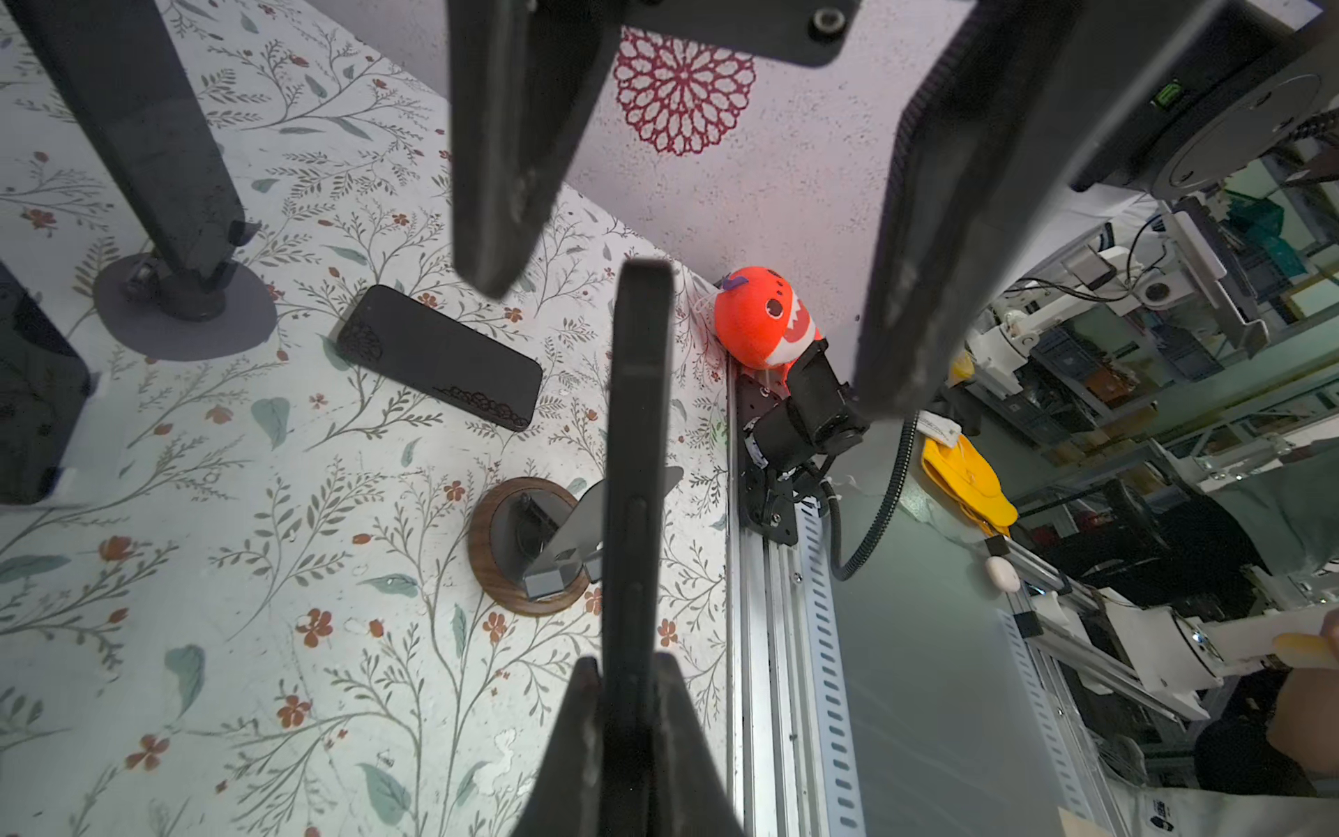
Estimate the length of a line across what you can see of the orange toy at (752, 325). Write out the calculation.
Physical size ≈ 10.1 cm
Endpoints: (724, 345), (796, 295)
Size in the image = √((796 - 724)² + (345 - 295)²) = 88 px
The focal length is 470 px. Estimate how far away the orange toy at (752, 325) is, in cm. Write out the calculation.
Distance = focal length × physical size / size in the image = 470 × 10.1 / 88 = 53.9 cm
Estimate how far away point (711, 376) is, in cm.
56.0
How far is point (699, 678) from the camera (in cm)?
35.0
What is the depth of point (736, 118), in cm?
59.2
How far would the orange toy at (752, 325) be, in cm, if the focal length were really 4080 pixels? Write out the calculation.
Distance = focal length × physical size / size in the image = 4080 × 10.1 / 88 = 468.3 cm
